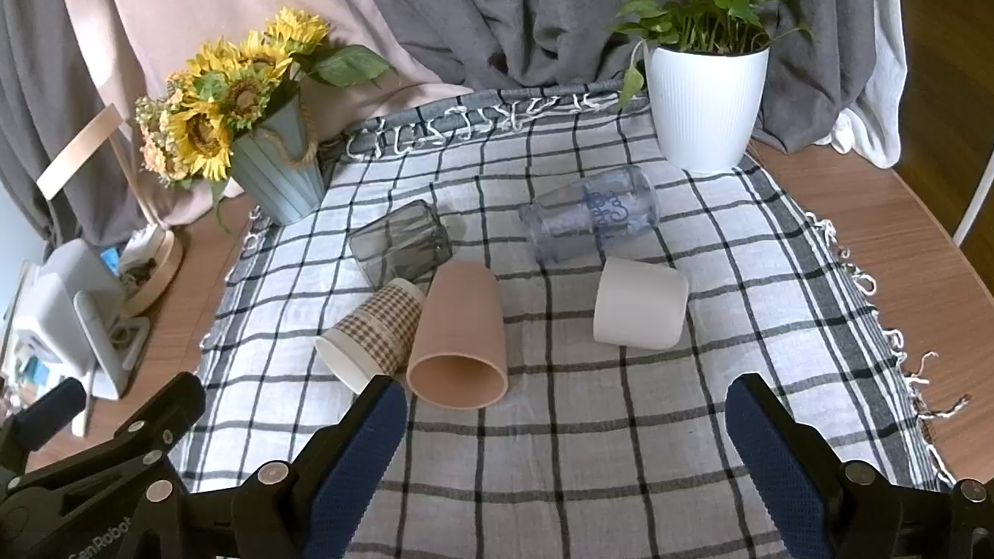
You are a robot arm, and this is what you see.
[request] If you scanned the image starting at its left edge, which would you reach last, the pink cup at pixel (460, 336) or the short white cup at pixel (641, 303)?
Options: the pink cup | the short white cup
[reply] the short white cup
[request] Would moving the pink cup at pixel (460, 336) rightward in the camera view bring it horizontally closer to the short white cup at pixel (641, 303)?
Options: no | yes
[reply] yes
